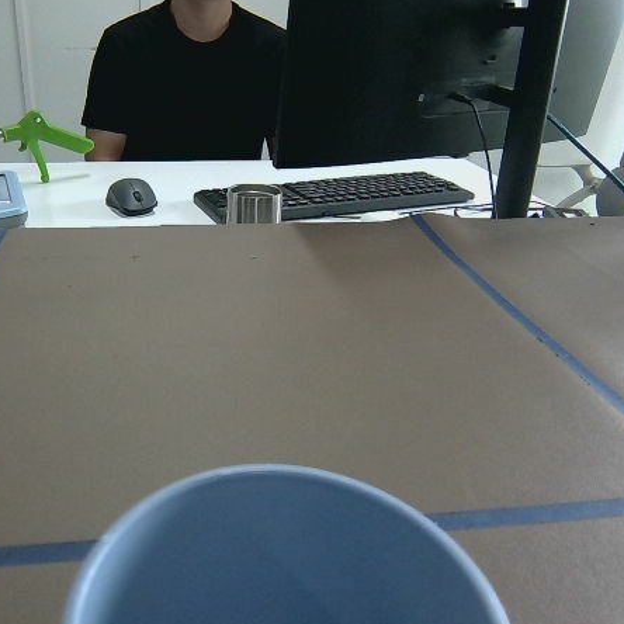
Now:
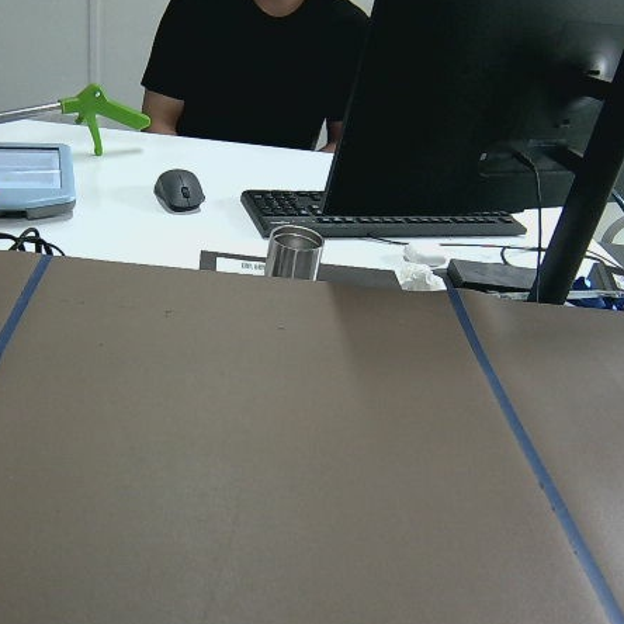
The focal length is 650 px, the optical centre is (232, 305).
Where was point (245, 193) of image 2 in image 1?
[197, 194]
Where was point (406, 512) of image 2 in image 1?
[410, 373]
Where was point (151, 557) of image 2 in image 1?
[150, 433]
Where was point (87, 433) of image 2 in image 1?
[66, 349]
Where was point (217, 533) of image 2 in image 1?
[217, 408]
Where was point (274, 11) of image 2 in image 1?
[201, 38]
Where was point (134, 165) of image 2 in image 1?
[82, 186]
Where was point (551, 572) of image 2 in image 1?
[569, 400]
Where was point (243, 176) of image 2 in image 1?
[193, 184]
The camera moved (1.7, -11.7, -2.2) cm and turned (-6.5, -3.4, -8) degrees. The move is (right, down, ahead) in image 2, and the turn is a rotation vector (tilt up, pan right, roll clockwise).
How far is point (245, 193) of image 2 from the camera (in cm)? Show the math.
Same point in image 1: (197, 194)
Lens distortion: small
Corrected for the turn = (197, 194) rotated by (6.5, 3.4, 8) degrees = (257, 115)
Parallax in y = 115 − 193 = -78 px
Pixels from centre = 115 − 305 = -190 px
Depth = (focal length × move down − pixels from centre × move ahead) ÷ parallax = (650 × (-11.7) − (-190) × (-2.2)) ÷ (-78) = (-7605 − 418) ÷ (-78) = -8023 ÷ (-78) = 102.9 cm
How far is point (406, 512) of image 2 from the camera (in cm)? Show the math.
Same point in image 1: (410, 373)
Lens distortion: small
Corrected for the turn = (410, 373) rotated by (6.5, 3.4, 8) degrees = (444, 327)
Parallax in y = 327 − 512 = -185 px
Pixels from centre = 327 − 305 = 22 px
Depth = (focal length × move down − pixels from centre × move ahead) ÷ parallax = (650 × (-11.7) − 22 × (-2.2)) ÷ (-185) = (-7605 − (-48.4)) ÷ (-185) = -7556.6 ÷ (-185) = 40.8 cm
